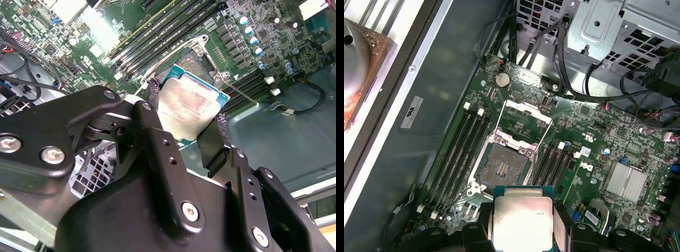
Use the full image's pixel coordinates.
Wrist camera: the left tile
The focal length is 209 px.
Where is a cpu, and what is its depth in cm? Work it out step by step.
Position in the image: (183, 110)
Edges: (160, 92), (210, 122)
Size in pixels = sqrt((210 - 160)**2 + (122 - 92)**2) = 58 px
Physical size ~ 4.2 cm
Distance from the camera = focal length * physical size / size in pixels = 209 * 4.2 / 58 = 15.1 cm
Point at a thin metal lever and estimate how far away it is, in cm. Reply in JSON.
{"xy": [237, 91], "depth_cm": 28.1}
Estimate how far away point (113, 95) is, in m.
0.11
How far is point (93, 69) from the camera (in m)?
0.27
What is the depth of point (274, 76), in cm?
26.3
